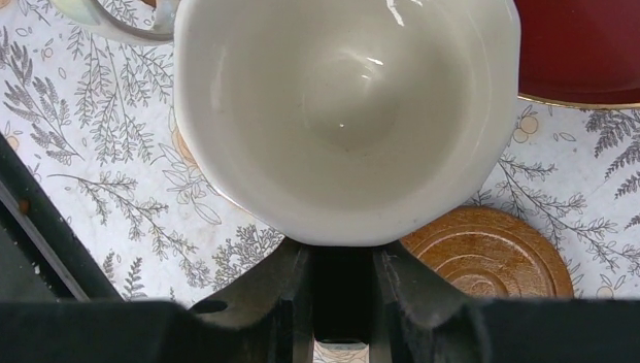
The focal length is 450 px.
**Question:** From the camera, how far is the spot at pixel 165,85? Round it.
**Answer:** 28 cm.

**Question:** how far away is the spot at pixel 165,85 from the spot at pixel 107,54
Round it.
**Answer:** 4 cm.

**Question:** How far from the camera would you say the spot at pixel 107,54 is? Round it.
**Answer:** 29 cm.

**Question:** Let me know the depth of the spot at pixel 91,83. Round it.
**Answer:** 29 cm.

